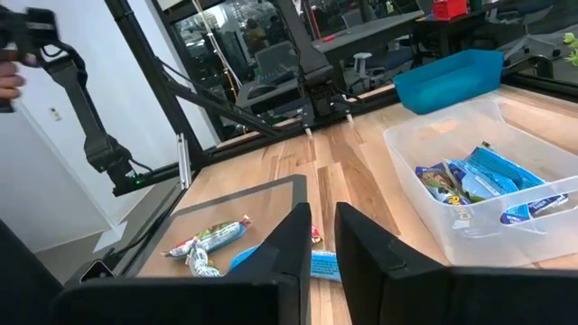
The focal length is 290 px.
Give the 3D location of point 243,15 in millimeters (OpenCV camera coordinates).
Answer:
(-599, -1733, 3422)

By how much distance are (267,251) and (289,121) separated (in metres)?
0.788

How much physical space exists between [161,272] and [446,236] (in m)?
0.385

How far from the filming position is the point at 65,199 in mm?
2736

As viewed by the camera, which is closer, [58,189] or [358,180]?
[358,180]

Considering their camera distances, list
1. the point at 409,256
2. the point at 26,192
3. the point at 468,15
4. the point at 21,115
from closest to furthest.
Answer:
the point at 409,256, the point at 468,15, the point at 21,115, the point at 26,192

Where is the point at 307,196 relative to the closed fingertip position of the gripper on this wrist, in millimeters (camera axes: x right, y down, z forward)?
(11, 35, 370)

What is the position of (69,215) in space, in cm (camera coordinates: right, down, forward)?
(-216.9, 50.1, 280.3)

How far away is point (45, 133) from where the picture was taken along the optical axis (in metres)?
2.505

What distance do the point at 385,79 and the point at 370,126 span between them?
2.834 m

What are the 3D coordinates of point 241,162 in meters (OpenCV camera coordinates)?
(-0.133, -0.001, 0.741)

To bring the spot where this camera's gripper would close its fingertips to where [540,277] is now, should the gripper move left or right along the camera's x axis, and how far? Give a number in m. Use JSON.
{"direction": "right", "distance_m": 0.019}

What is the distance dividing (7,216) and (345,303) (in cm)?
370.7

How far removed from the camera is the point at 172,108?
2.460 feet

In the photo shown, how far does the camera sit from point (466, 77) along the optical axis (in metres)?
0.582

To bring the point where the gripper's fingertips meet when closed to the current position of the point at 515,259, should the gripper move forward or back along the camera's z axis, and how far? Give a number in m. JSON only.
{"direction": "forward", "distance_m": 0.143}

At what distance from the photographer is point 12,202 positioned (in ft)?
8.825

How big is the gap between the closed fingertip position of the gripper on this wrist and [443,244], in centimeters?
22.3

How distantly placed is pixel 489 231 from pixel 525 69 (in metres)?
0.495

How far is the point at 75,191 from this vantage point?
2.712 meters

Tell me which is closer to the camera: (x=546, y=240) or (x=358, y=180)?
(x=546, y=240)

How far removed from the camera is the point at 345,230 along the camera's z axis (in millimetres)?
86

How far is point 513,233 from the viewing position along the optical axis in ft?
0.824

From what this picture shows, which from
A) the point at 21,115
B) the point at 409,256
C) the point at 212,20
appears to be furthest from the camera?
the point at 212,20

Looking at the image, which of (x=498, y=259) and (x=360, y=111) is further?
(x=360, y=111)

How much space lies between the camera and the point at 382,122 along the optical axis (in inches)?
25.65

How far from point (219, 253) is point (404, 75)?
559mm
